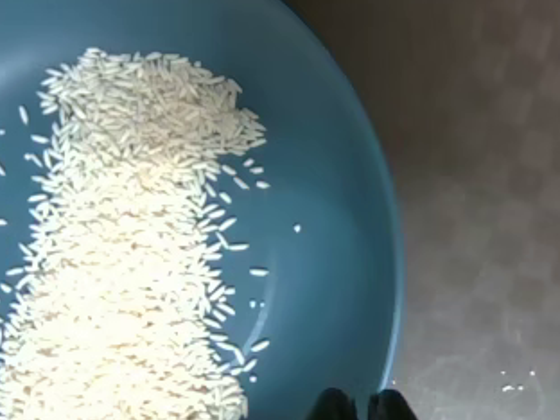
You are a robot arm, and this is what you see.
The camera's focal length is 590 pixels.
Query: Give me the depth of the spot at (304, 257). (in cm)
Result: 19.9 centimetres.
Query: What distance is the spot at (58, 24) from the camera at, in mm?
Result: I'd say 202 millimetres.
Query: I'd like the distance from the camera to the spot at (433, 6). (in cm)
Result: 20.3 centimetres from the camera.
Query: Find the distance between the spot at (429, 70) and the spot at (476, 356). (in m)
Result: ~0.103 metres
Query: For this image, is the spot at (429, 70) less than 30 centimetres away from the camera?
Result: Yep
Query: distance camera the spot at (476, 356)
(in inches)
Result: It's 7.9 inches away.
